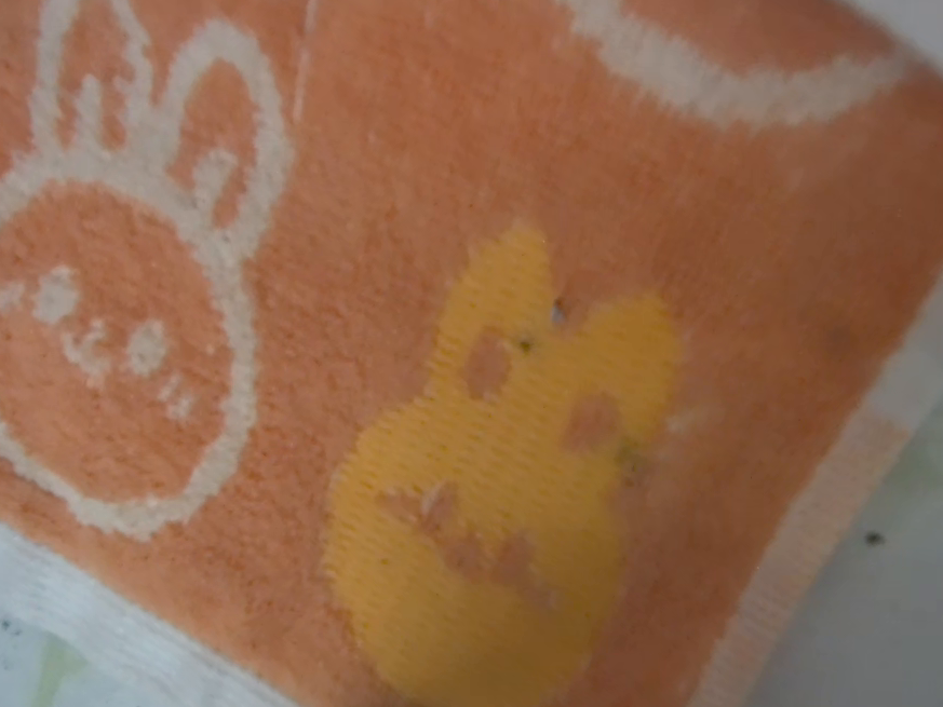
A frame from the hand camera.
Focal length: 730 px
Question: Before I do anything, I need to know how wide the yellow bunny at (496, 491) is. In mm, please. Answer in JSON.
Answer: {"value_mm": 35}

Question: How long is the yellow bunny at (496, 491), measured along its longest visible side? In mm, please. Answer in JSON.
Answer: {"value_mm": 58}

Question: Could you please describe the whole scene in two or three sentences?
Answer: This is a slightly blurry close-up of an orange cloth with a fuzzy, towel-like texture and pale edges, lying on a whitish surface. A solid yellow rabbit-like shape stands out near the middle, and a rabbit-like face outlined in cream is on the left. Part of another cream curve shows at the top right, and there are a few small dark specks.

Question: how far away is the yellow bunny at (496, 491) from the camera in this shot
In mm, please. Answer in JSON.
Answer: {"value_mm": 93}

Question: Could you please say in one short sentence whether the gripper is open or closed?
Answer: I'm afraid the gripper isn't visible in this photo, so I can't tell.

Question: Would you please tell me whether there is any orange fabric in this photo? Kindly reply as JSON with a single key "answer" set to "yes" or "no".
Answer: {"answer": "yes"}

